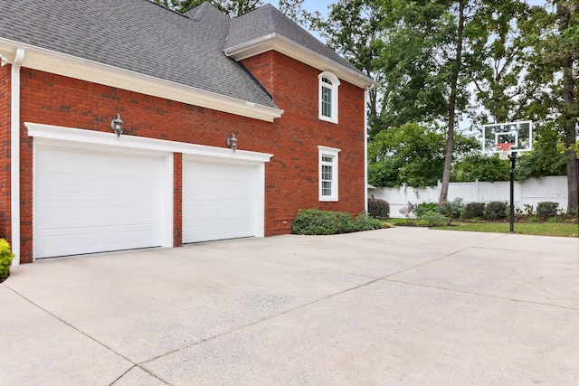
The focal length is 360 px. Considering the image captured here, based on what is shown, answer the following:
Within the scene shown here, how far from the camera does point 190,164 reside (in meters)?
9.32

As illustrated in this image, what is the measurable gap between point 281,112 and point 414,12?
40.0 ft

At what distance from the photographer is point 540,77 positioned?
731 inches

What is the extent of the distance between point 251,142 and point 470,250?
252 inches

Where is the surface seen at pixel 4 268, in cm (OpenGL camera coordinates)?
(-422, -112, -536)

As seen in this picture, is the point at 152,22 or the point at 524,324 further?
the point at 152,22

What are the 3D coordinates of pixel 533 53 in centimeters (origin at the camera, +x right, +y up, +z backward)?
(1240, 709, -1842)

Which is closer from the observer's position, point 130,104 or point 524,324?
point 524,324

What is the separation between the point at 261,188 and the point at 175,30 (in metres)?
5.74

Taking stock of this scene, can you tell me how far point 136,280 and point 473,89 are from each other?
2595cm

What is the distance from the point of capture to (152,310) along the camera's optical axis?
3889 millimetres

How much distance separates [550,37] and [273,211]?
45.6ft

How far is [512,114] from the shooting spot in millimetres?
22312

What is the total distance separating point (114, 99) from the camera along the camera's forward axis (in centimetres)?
768

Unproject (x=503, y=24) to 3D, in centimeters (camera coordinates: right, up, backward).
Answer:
(1254, 986, -2122)

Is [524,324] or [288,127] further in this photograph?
[288,127]

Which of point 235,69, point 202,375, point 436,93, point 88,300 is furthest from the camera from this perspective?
point 436,93

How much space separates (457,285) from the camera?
202 inches

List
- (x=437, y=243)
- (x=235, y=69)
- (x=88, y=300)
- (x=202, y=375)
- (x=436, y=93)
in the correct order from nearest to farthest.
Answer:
(x=202, y=375), (x=88, y=300), (x=437, y=243), (x=235, y=69), (x=436, y=93)

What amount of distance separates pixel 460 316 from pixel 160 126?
7289mm

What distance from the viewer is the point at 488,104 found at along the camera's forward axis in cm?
1991

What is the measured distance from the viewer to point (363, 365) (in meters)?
2.68

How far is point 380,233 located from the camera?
39.7ft
